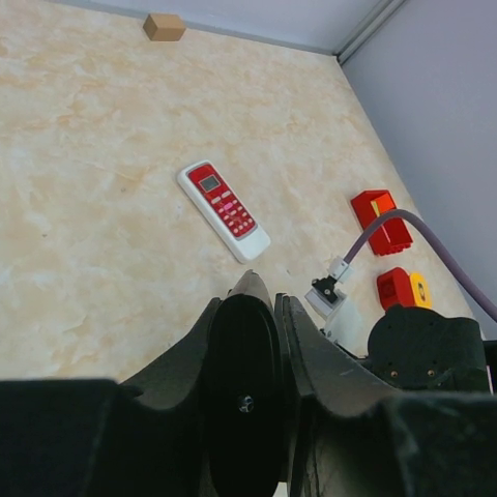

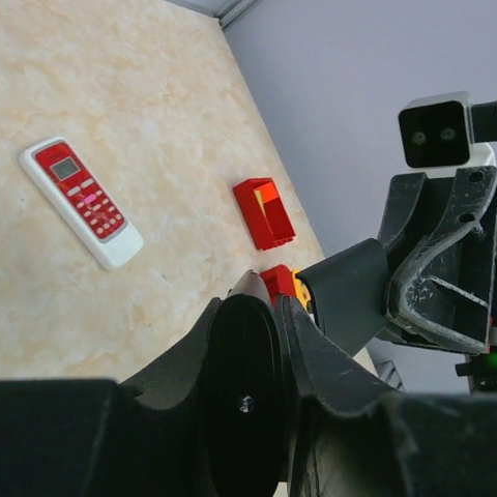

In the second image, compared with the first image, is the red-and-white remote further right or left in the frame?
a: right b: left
b: left
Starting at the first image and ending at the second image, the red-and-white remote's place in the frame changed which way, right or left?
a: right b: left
b: left
